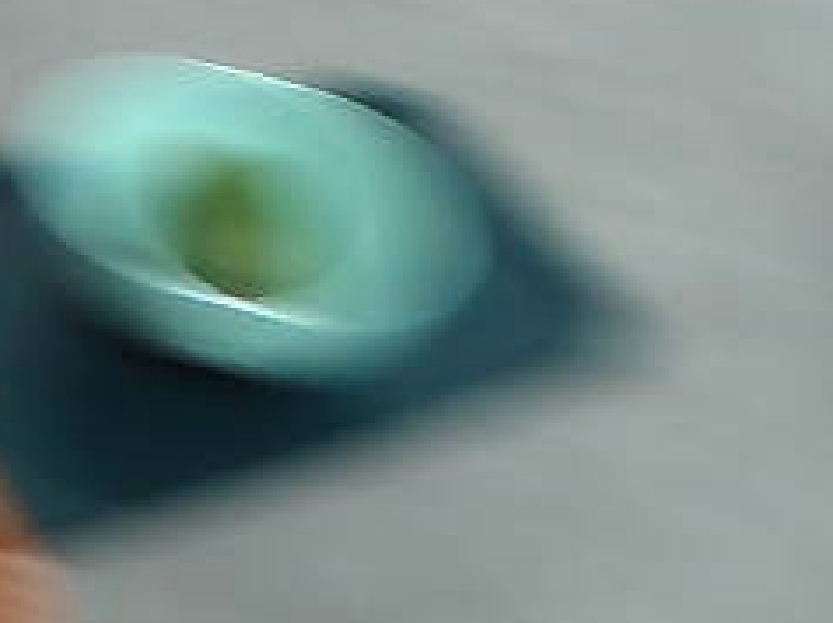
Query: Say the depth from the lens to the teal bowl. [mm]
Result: The teal bowl sits about 545 millimeters away.
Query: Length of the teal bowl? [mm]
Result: Looks like 178 millimeters.
